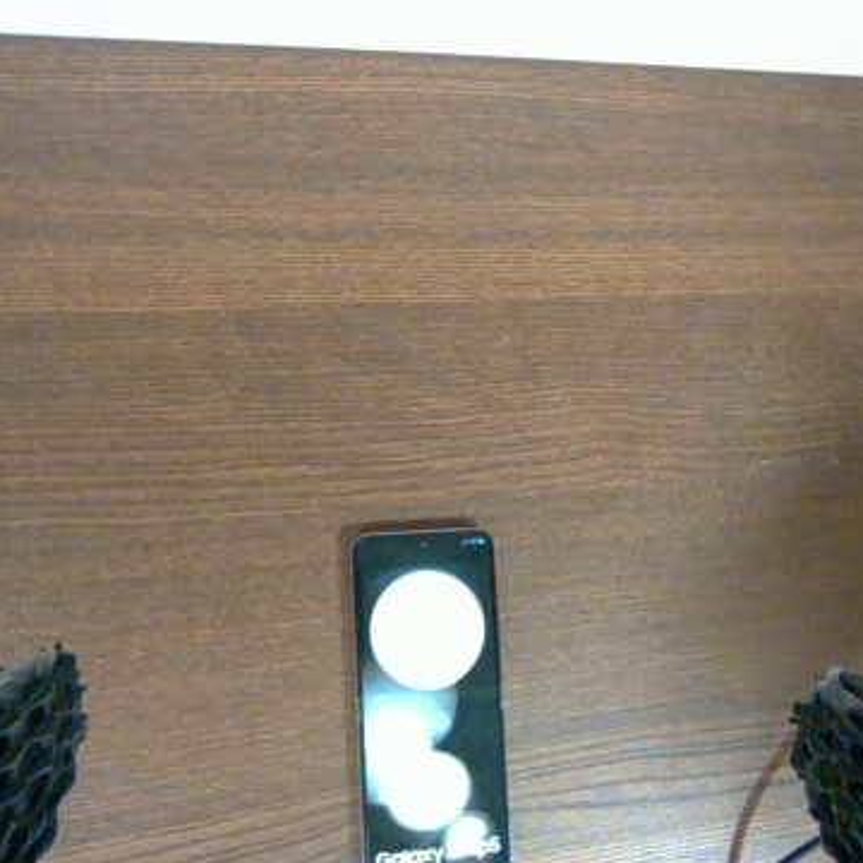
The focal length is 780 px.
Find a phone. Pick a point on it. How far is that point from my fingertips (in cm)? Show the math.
Where the fingertips would meet: pixel (448, 708), depth ≈ 9.5 cm
Phone: pixel (425, 590), depth ≈ 38.3 cm
Ahead = object depth − fingertip depth = 38.3 − 9.5 = 28.8 cm
Right of the fingertips ≈ -1.4 cm
Down from the fingertips ≈ 4.4 cm
Straight-line distance = √(ahead² + right² + down²) = √(28.8² + (-1.4)² + 4.4²) = 29.2 cm
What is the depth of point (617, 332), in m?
0.436
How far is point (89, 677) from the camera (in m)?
0.350
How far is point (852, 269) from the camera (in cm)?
47.8
